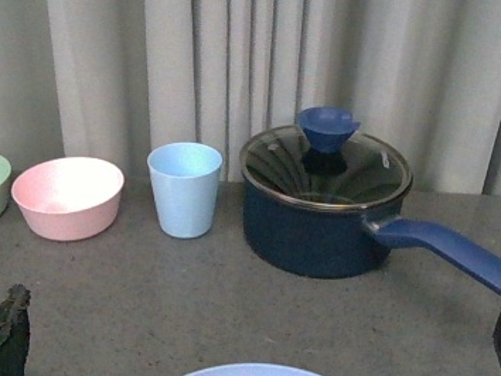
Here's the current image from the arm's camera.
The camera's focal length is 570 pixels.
I need the approach-axis distance from the fingertips to the long handle @ (470, 257). I need it in mm. Just the number.
259

How far across, left or right, is the long handle @ (470, 257) from the jaws (mm)? Just the number. Positive means right.
+183

